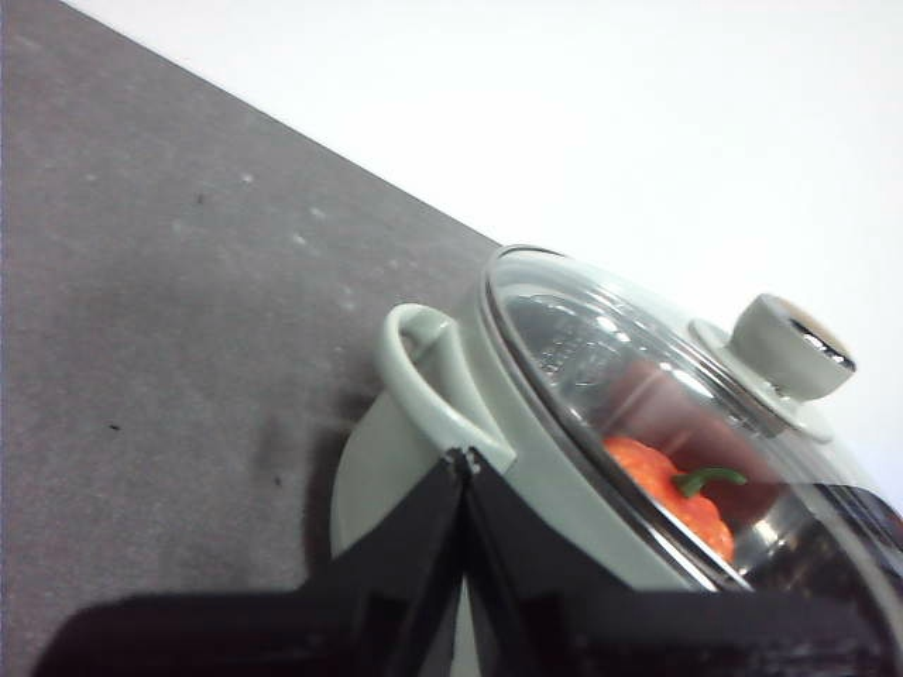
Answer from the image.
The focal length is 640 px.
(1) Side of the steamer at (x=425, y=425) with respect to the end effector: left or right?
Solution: Left.
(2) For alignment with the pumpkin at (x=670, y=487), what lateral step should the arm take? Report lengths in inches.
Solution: 3.9in right.
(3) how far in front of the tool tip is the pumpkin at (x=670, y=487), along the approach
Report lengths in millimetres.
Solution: 145mm.
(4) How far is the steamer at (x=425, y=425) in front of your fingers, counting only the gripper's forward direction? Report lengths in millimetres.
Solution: 58mm.
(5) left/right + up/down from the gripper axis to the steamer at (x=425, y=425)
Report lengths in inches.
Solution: 0.4in left; 0.8in down.
